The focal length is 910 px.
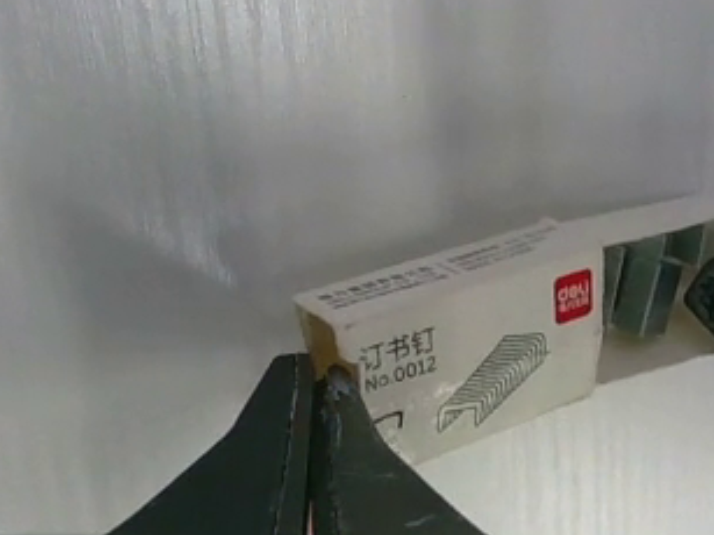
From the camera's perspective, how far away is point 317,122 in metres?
0.146

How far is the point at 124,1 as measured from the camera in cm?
12.6

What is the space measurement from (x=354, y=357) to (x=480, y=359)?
2.3 cm

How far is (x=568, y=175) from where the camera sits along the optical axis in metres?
0.175

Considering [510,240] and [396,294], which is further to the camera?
[510,240]

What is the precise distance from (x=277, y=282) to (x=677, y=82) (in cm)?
9.1

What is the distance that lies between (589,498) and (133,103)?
135 mm

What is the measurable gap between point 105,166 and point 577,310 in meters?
0.080

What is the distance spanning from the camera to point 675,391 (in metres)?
0.209

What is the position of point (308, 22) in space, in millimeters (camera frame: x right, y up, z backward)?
(-8, 38, -141)

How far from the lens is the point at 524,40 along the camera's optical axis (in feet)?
0.529

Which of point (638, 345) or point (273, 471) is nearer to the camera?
point (273, 471)

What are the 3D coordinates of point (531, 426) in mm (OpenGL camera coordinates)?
(36, -33, -190)

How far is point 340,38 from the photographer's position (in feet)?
0.473

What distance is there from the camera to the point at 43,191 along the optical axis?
128mm

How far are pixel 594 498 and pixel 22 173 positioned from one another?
144 millimetres

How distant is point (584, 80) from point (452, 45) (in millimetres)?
31

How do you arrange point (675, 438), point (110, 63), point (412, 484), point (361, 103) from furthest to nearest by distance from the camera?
1. point (675, 438)
2. point (361, 103)
3. point (110, 63)
4. point (412, 484)

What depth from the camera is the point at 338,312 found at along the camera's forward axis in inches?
5.31

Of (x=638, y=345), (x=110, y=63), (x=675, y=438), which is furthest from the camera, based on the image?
(x=675, y=438)

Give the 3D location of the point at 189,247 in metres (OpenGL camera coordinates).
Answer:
(-0.026, 0.003, -0.142)

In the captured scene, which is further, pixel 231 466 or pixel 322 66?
pixel 322 66

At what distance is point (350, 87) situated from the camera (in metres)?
0.147
